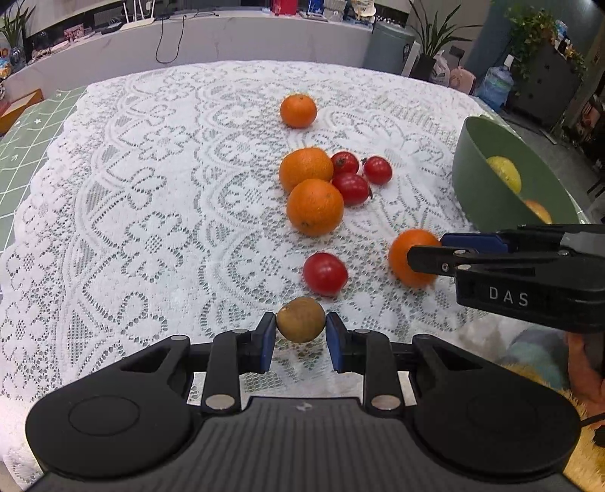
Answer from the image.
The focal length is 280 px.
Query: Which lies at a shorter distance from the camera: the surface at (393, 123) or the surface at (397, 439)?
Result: The surface at (397, 439).
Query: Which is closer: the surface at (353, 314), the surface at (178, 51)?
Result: The surface at (353, 314).
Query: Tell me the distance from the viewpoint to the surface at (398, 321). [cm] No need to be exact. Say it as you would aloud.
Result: Twenty-one centimetres.
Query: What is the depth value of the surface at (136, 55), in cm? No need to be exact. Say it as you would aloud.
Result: One hundred seven centimetres.
